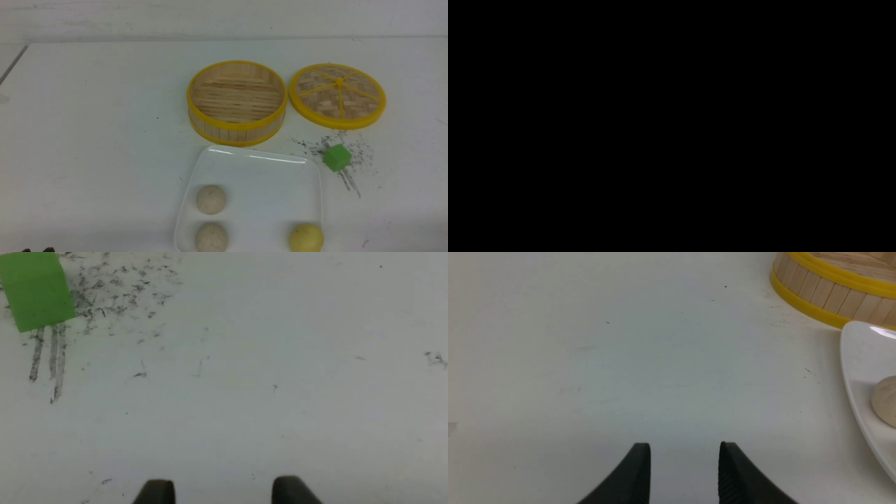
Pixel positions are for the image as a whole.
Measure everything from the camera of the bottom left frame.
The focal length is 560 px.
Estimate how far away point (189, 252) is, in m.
0.395
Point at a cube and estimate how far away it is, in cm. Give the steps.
Location: (35, 287)
Opposite edges: (6, 295), (66, 278)
Size in pixels = sqrt((66 - 6)^2 + (295 - 278)^2) = 62 px
Actual size: about 3.6 cm
Depth = focal length * actual size / size in pixels = 560 * 3.6 / 62 = 32.5 cm
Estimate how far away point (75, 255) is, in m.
0.396
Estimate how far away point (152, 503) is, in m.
0.102
